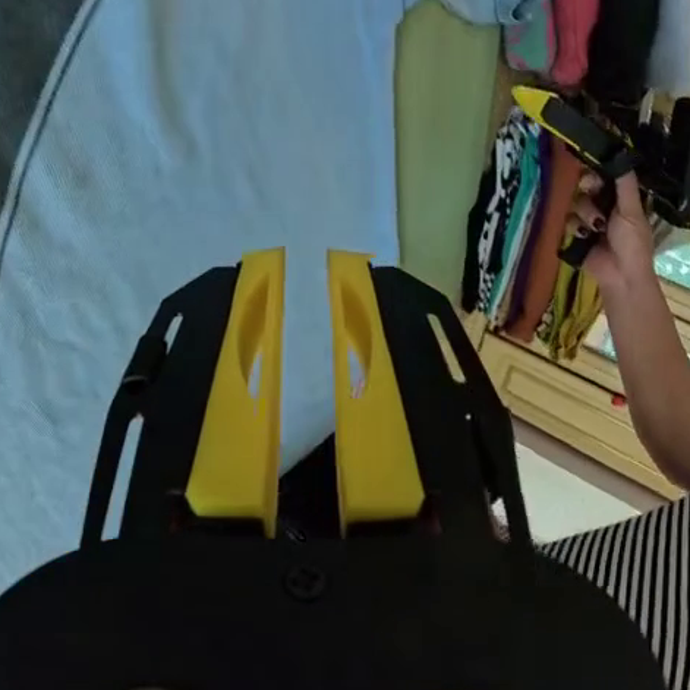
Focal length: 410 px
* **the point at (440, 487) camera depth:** 71 millimetres.
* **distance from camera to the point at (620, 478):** 1797 millimetres.
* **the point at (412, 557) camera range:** 57 millimetres.
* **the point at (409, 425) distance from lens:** 80 millimetres.
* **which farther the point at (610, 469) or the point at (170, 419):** The point at (610, 469).
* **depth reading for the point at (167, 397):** 78 millimetres.
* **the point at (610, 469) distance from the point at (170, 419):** 2312 millimetres.
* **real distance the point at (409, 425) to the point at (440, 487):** 14 millimetres.
